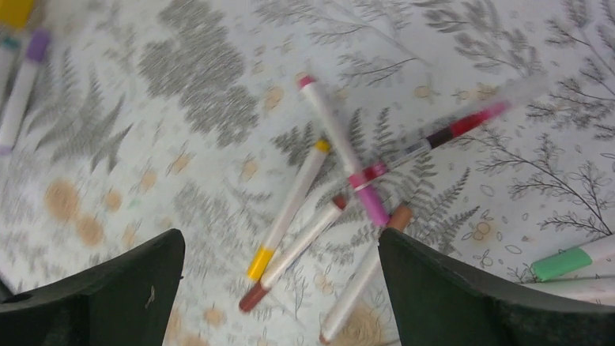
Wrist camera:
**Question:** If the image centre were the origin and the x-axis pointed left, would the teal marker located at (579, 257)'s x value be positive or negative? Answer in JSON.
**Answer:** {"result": "negative"}

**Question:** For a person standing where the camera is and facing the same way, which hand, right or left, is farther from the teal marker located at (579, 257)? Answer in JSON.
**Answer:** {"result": "left"}

